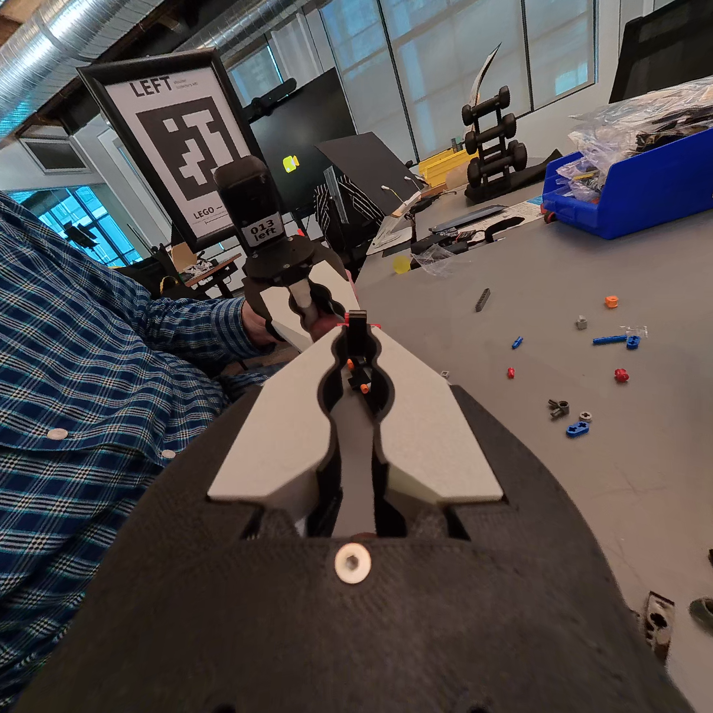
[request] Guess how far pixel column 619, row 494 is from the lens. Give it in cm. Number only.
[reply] 17.7
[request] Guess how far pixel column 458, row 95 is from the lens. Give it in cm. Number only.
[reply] 400.0
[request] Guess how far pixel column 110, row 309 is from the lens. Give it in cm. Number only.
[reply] 38.3
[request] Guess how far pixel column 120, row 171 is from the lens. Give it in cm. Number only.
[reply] 456.4
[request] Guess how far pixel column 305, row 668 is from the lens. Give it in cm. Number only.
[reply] 3.9
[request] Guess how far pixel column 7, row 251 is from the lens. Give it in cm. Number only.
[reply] 26.4
